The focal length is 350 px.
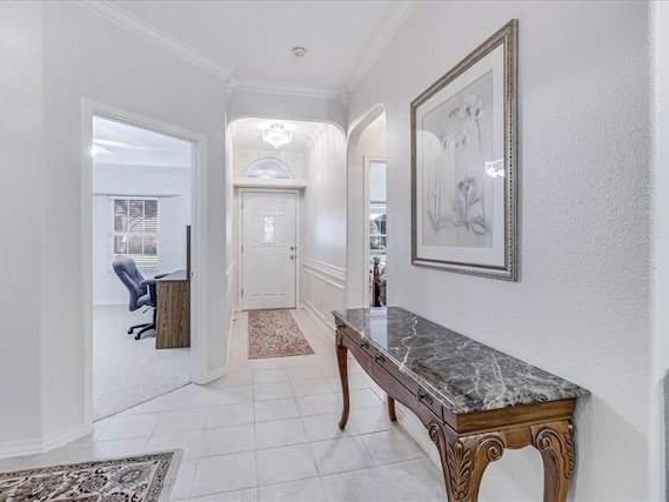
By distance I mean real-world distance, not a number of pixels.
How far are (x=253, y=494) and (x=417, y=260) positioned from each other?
146 cm

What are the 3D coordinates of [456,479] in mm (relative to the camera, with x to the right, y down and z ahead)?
(357, 666, 1035)

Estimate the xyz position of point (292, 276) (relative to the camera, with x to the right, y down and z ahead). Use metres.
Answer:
(-0.75, 0.46, 6.25)

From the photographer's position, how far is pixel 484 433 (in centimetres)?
104

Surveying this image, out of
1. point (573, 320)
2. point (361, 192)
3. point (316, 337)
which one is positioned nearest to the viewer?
point (573, 320)

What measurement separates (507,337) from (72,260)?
8.02 ft

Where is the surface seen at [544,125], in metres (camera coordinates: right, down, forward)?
(0.72, -0.43, 1.21)

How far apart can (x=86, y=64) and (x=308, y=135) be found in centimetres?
322

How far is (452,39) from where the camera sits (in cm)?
173

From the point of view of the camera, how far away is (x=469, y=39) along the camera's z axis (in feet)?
5.22

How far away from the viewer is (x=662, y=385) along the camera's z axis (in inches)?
35.9

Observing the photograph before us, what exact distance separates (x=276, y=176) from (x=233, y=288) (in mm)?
2109

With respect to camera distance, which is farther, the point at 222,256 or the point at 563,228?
the point at 222,256

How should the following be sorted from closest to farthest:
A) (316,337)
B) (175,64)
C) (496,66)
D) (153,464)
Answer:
(496,66)
(153,464)
(175,64)
(316,337)

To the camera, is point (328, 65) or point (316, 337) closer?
point (328, 65)

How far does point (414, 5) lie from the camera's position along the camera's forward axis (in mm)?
2095

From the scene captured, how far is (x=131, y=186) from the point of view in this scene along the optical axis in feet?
21.0

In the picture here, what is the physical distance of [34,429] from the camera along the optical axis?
201 cm

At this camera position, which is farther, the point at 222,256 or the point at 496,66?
the point at 222,256

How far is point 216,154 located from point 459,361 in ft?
8.62

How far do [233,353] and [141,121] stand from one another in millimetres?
2429

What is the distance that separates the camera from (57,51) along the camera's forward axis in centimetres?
207

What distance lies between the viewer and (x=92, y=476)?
1802 millimetres
